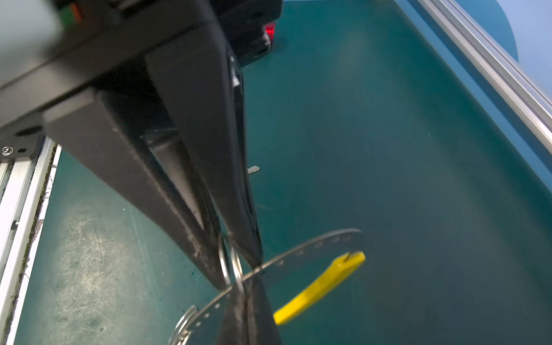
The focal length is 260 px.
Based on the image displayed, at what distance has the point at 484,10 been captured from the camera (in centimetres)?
52.2

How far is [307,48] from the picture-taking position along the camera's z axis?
544 millimetres

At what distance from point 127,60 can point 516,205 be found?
0.543 meters

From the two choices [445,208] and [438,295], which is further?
[445,208]

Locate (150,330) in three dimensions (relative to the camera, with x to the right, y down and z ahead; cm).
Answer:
(-13.5, 15.6, 27.6)

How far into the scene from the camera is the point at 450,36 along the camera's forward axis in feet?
1.740

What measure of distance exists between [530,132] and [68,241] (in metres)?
0.694

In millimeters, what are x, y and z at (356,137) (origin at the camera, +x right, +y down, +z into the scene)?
(129, -56, 449)

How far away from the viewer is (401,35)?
2.014 ft

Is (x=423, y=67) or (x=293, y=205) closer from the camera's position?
(x=293, y=205)

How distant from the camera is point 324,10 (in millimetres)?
621

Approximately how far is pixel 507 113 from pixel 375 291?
0.392 m

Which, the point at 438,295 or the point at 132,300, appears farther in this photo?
the point at 438,295

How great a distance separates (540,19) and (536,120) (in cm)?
16.0

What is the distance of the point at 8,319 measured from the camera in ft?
0.847

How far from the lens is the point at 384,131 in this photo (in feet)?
1.528

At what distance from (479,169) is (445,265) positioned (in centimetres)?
17.8

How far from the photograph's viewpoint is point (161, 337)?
27.6 cm

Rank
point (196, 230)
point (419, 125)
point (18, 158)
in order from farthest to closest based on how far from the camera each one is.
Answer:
point (419, 125) > point (18, 158) > point (196, 230)

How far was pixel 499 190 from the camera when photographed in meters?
0.447

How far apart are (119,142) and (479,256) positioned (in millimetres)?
454

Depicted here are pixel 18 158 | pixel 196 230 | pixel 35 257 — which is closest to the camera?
pixel 196 230

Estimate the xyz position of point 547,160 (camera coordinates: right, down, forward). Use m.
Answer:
(0.409, -0.020, 0.461)
